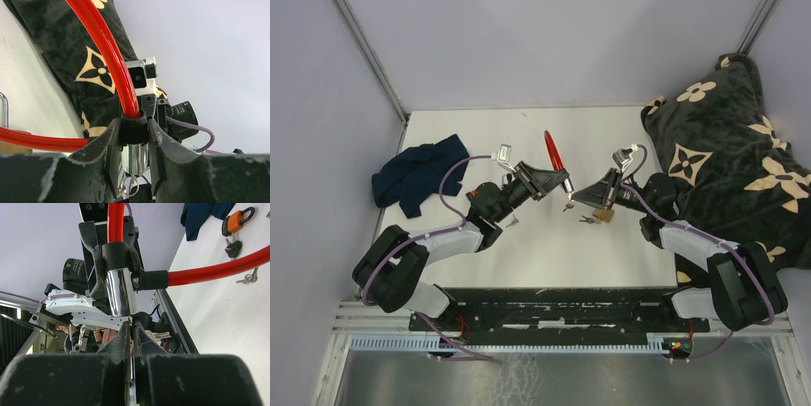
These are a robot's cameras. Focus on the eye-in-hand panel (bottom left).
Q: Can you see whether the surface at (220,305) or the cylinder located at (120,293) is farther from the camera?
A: the surface at (220,305)
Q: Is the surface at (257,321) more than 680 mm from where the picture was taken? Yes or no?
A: no
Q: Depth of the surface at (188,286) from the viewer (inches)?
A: 21.5 in
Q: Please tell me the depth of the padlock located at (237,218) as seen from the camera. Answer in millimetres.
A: 367 mm
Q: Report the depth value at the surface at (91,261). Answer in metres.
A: 0.203 m
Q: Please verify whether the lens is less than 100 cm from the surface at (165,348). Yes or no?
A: yes
